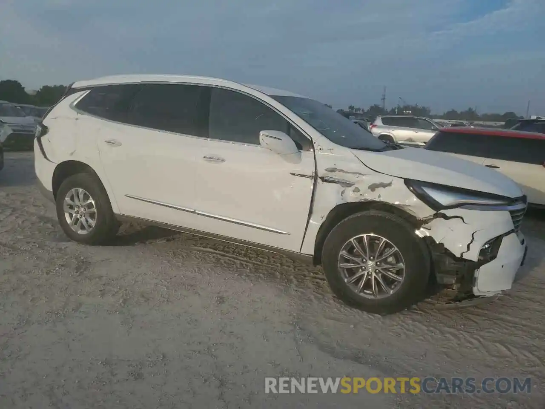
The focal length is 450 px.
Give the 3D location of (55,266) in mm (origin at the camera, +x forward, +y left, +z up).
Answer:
(4434, 2161, -612)

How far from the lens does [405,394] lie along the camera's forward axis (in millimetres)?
2725

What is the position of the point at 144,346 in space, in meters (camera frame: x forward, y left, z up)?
(3.10, 0.89, -0.98)

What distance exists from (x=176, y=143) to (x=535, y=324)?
3.53 metres

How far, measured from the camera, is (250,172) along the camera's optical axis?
4004 millimetres

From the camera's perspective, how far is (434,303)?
12.9ft

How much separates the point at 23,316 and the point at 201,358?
60.0 inches

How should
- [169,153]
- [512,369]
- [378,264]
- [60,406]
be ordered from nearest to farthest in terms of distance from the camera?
[60,406] < [512,369] < [378,264] < [169,153]

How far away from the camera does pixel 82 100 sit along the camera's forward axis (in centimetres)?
504

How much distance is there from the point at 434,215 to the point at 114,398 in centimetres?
252

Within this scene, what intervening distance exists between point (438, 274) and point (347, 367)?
41.9 inches

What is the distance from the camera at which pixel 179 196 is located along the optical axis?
4.39m

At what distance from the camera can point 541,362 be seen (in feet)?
10.1

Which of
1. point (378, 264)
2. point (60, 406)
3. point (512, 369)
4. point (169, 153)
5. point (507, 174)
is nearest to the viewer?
point (60, 406)

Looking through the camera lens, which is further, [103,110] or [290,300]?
[103,110]

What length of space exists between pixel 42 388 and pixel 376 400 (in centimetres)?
198

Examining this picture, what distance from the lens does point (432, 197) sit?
343cm

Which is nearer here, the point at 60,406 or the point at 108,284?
the point at 60,406

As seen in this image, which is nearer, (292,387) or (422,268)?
(292,387)

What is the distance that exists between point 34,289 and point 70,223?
1.27 metres

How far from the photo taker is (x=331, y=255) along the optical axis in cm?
373

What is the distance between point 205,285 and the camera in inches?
163

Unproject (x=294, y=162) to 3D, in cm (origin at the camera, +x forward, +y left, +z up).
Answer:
(386, -19, 36)
